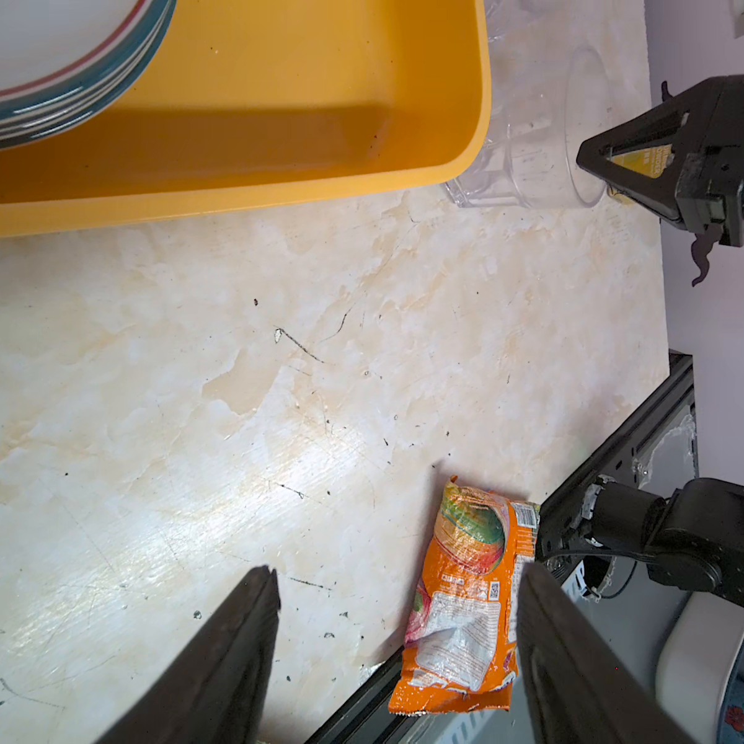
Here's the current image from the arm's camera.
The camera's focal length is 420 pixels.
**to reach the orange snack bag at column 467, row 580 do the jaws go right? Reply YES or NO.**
YES.

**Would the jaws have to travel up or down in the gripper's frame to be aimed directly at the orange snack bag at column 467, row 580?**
down

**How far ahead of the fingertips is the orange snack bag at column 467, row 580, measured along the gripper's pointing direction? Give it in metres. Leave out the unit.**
0.137

